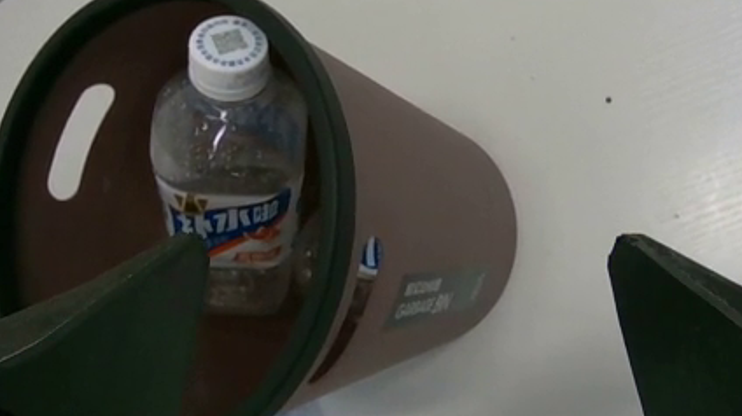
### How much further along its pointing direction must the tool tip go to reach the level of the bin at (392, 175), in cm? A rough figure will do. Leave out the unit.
9

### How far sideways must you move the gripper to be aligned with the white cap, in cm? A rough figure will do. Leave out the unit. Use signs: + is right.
-7

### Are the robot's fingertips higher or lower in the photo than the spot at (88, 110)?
lower

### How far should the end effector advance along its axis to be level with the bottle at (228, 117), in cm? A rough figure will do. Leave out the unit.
11

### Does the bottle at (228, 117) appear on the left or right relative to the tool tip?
left

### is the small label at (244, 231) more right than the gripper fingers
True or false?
false

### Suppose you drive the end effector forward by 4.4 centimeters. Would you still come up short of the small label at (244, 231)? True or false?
true

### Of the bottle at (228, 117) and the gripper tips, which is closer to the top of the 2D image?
the bottle at (228, 117)

